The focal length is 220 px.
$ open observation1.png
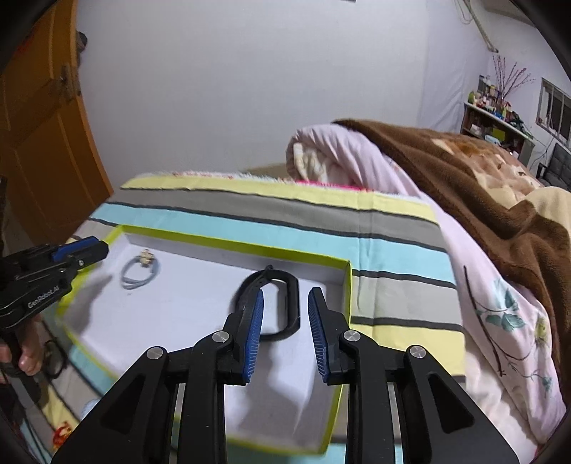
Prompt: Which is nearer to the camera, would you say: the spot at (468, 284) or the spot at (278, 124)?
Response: The spot at (468, 284).

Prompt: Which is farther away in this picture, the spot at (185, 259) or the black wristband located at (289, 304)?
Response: The spot at (185, 259).

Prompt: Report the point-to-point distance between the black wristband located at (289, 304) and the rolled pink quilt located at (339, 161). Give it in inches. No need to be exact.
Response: 16 in.

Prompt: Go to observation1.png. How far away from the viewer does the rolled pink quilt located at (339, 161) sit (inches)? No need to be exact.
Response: 19 in.

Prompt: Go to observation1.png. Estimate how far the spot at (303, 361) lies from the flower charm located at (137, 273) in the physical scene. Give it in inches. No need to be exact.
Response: 8 in.

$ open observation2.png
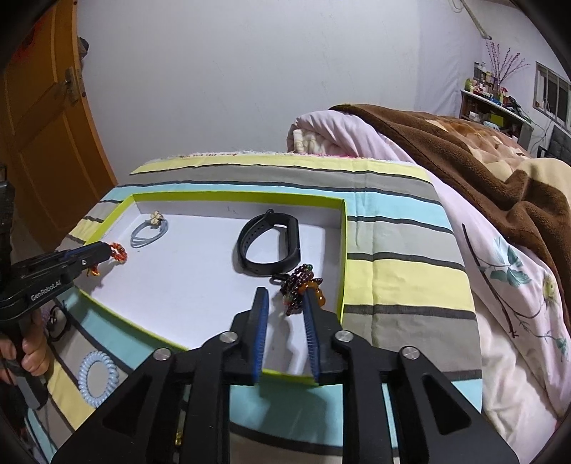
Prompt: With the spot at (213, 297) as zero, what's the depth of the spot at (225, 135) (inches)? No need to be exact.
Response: 38 in.

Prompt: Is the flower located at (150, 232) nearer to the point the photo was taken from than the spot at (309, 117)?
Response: Yes.

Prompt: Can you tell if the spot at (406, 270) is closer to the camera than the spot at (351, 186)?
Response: Yes.

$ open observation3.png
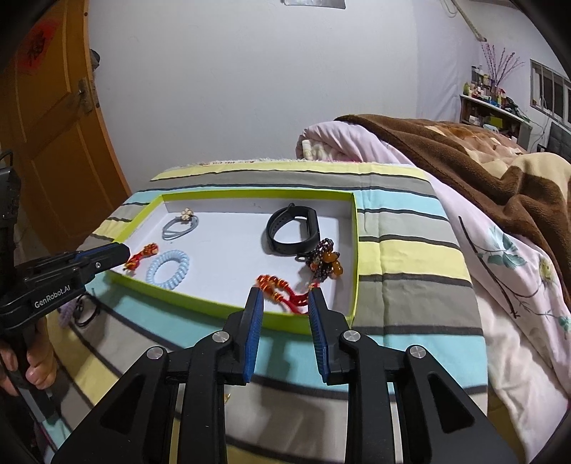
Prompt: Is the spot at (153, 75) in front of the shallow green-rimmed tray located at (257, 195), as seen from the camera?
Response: No.

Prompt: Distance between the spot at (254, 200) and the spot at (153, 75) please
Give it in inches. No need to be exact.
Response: 48 in.

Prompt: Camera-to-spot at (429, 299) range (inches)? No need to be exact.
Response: 6 in.

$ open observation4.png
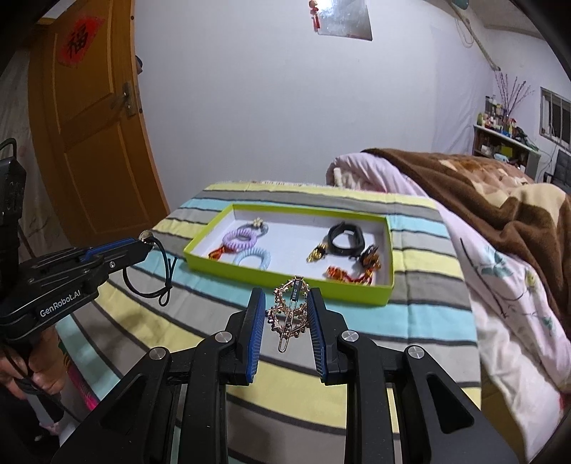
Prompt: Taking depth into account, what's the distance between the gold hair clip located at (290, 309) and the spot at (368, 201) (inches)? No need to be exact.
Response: 14 in.

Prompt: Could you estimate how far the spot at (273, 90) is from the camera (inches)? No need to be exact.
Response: 43 in.

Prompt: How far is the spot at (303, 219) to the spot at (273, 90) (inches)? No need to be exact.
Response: 44 in.

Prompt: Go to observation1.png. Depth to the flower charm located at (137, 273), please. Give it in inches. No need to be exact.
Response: 8 in.

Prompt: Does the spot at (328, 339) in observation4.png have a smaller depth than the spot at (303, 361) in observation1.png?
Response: Yes.

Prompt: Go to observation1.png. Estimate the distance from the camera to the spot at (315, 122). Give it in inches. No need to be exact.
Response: 46 in.

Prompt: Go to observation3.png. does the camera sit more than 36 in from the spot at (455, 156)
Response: No.

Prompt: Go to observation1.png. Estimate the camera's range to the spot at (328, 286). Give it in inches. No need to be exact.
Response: 8 in.

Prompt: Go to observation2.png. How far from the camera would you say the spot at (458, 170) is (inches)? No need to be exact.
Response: 14 in.

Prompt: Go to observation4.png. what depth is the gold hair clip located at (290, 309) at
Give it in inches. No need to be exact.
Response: 5 in.

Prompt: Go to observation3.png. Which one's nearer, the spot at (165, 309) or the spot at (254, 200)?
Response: The spot at (165, 309).

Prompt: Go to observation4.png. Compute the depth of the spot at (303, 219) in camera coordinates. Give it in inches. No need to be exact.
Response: 15 in.

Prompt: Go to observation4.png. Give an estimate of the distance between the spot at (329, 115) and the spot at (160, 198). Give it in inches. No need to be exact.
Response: 44 in.

